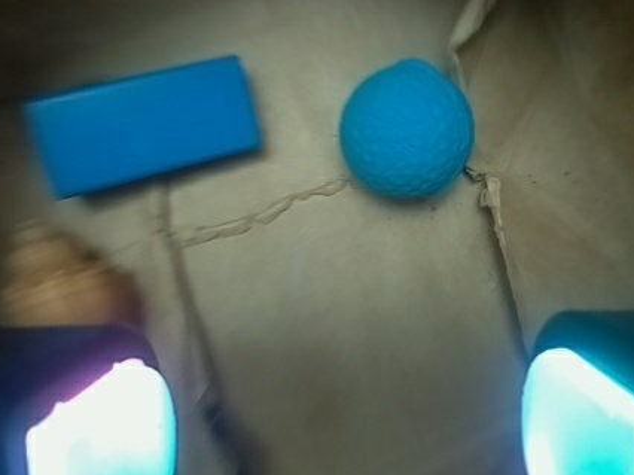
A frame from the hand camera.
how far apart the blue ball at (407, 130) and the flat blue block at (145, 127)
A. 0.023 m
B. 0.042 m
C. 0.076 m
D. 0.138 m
C

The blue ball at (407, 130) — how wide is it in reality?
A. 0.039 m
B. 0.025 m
A

